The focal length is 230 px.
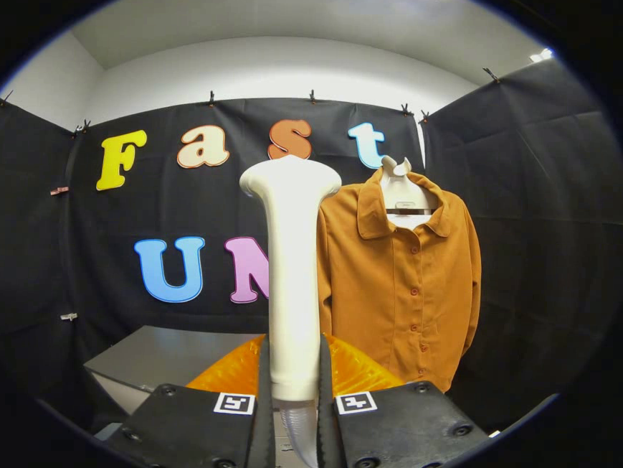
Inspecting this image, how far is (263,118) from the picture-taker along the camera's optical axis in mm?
958

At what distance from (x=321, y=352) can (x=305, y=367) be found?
13 millimetres

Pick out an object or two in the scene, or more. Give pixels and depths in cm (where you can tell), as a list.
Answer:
- orange-brown shirt [406,284]: 45.4 cm
- white hanger [399,184]
- garment steamer [292,270]: 13.0 cm

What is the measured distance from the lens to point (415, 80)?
1.25m

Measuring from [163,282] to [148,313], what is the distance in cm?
19.5

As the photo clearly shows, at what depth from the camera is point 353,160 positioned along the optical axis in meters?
1.06

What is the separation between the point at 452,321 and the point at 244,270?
76.9 cm

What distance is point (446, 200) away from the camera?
500 millimetres

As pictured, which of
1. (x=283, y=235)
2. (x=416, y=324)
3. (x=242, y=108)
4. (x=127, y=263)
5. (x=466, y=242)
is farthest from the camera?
(x=242, y=108)

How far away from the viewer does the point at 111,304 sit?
0.73 meters

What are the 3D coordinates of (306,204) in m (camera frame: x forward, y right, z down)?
(0.150, -0.003, -0.021)

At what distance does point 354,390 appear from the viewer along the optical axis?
73 mm

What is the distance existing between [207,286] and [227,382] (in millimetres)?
893

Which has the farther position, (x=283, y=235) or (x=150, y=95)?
(x=150, y=95)

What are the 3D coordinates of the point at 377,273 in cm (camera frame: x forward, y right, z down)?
(45.0, 13.2, 8.9)

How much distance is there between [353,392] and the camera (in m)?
0.07

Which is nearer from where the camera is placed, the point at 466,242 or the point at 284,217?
the point at 284,217

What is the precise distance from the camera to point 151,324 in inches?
30.77
